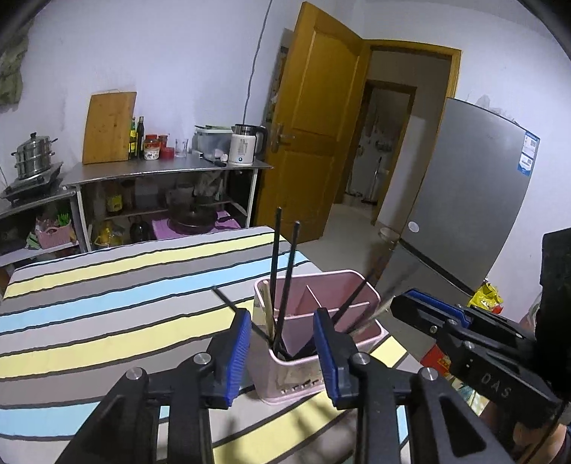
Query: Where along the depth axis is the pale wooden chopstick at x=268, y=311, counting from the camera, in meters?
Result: It's about 0.209 m away.
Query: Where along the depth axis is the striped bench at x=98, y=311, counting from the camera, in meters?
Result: It's about 0.283 m away.
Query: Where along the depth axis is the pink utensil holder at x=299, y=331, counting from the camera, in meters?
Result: It's about 0.247 m away.
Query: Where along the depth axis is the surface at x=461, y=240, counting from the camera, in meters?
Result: It's about 0.816 m away.
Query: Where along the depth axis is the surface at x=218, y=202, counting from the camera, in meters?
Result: It's about 1.565 m away.
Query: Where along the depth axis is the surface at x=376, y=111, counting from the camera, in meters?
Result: It's about 3.134 m away.
